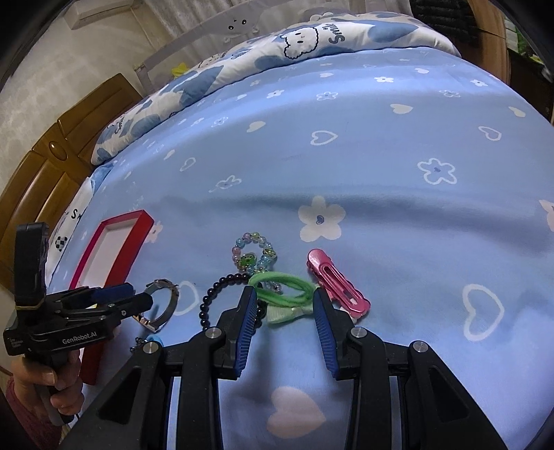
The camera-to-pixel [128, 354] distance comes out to 16.9cm.
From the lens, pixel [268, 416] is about 10.3cm away.
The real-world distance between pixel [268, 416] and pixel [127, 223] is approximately 39.1cm.
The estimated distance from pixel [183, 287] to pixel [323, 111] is 32.1cm.
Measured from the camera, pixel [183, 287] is 20.0cm away.
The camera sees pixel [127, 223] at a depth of 32.9cm.
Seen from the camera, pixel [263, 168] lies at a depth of 26.0cm.
